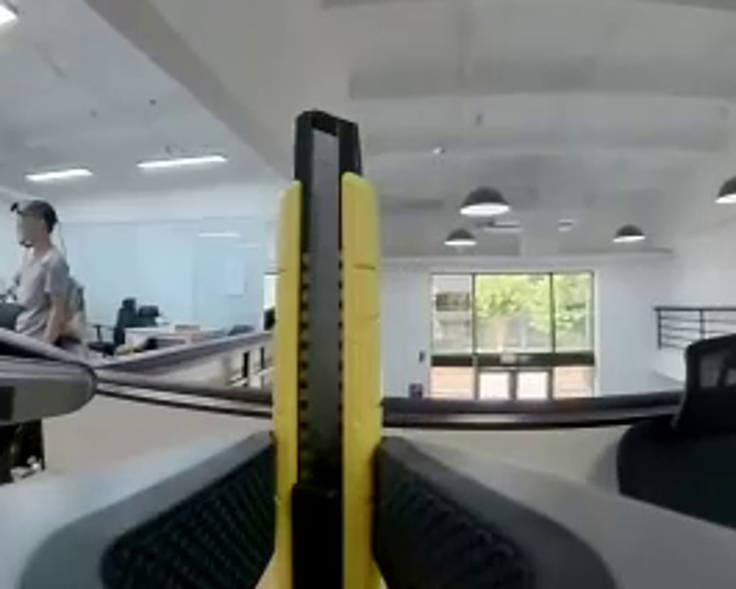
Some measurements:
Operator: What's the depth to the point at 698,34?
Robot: 317.5 centimetres
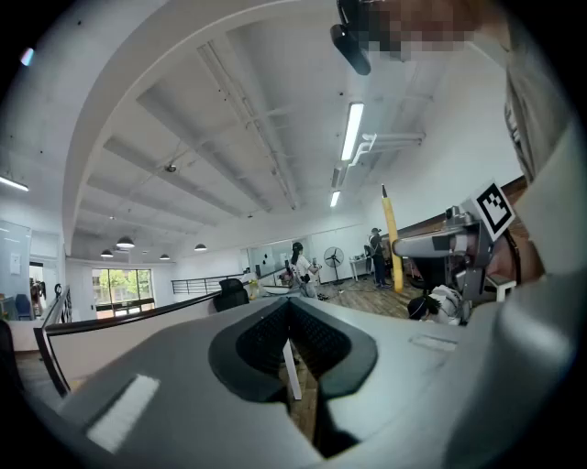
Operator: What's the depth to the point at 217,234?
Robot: 636.8 centimetres
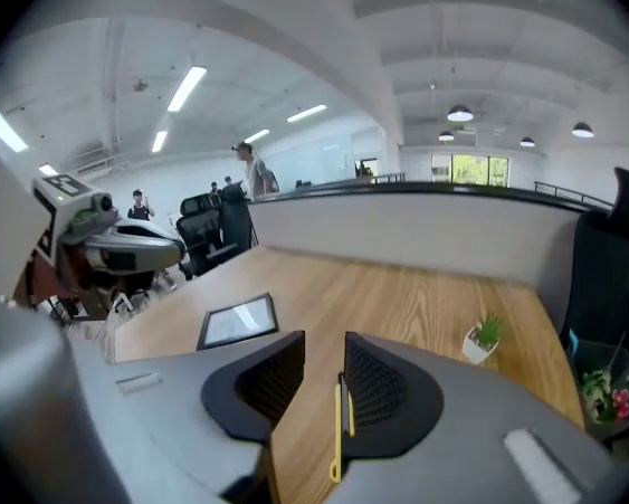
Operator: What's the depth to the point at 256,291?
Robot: 56.7 centimetres
